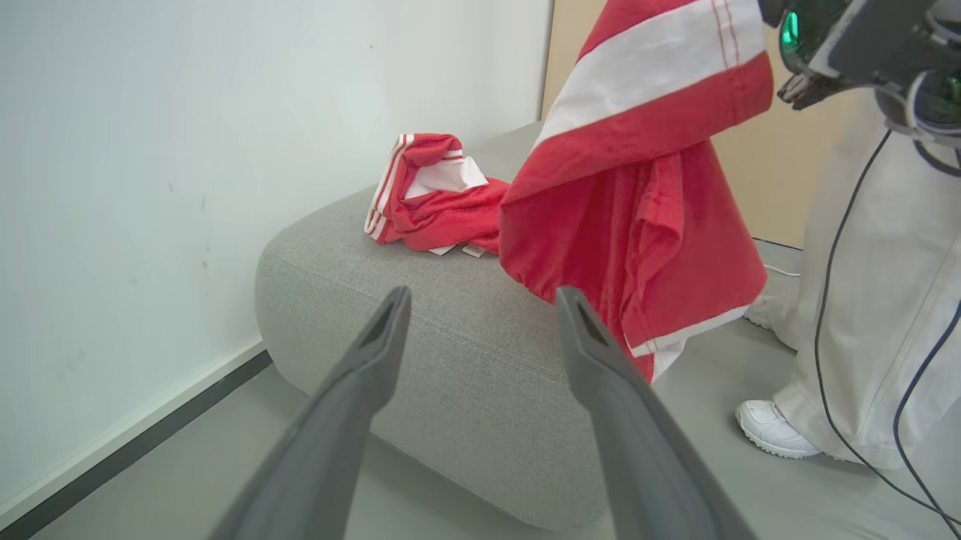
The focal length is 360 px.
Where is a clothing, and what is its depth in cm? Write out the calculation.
Location: (622, 226)
Edge pixels: (513, 183), (729, 191)
Apparent size = √((729 - 513)² + (191 - 183)²) = 216 px
Real size ≈ 13.6 cm
Depth = focal length × real size / apparent size = 360 × 13.6 / 216 = 22.7 cm
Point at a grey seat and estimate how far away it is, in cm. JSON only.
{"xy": [485, 418], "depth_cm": 37.9}
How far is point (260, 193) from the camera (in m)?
0.605
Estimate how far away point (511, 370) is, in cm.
36.4
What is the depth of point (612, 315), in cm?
25.2
